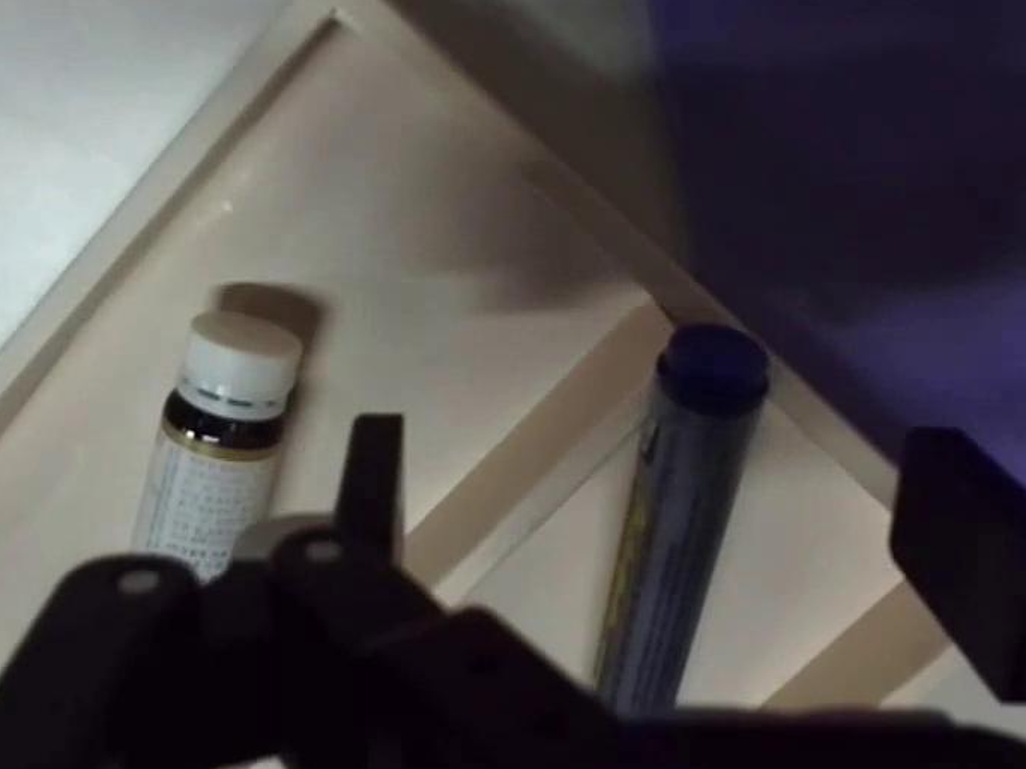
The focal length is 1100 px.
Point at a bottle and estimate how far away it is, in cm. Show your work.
Location: (212, 467)
Endpoints: (159, 431), (277, 460)
Size in pixels = √((277 - 159)² + (460 - 431)²) = 122 px
Actual size ≈ 2.3 cm
Depth = focal length × actual size / size in pixels = 1100 × 2.3 / 122 = 20.7 cm
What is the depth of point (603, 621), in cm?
24.5
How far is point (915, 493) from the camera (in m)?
0.16
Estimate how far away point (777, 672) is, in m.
0.25
